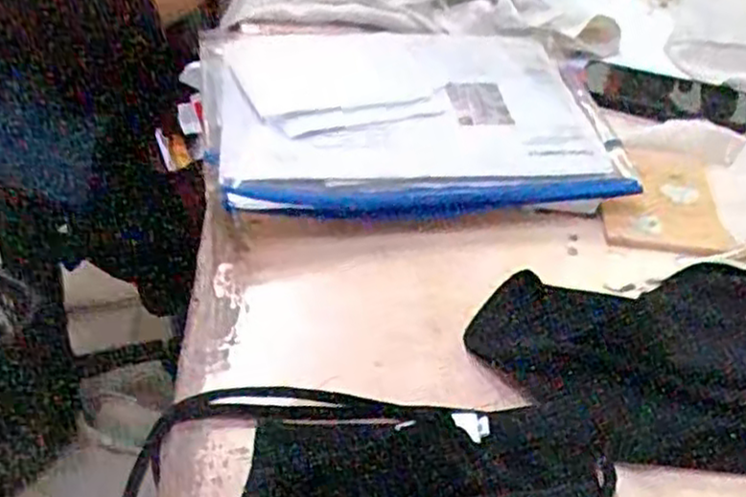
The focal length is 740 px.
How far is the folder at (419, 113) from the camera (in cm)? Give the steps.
Opposite edges: (205, 136), (616, 136)
True size ≈ 34.3 cm
Apparent size = 616 - 205 = 411 px
Depth = focal length · true size / apparent size = 740 · 34.3 / 411 = 61.8 cm
